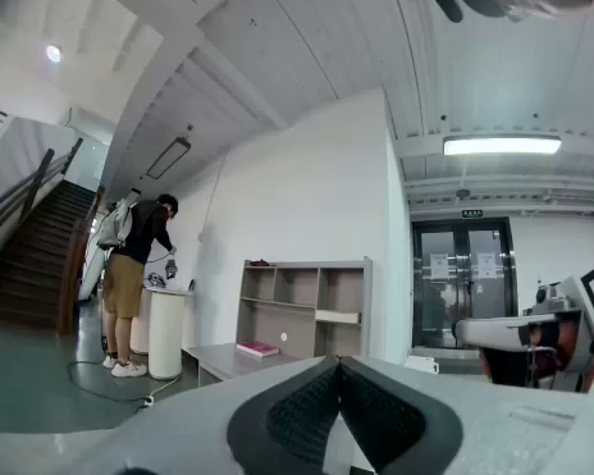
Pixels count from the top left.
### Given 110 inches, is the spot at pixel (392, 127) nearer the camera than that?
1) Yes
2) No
1) Yes

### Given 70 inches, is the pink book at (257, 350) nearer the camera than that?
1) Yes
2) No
1) Yes

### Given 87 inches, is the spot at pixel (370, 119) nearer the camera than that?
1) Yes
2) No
1) Yes

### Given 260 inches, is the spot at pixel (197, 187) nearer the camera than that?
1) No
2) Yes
2) Yes

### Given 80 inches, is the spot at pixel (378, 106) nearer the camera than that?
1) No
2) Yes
2) Yes

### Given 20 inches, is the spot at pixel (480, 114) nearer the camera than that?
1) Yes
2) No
2) No

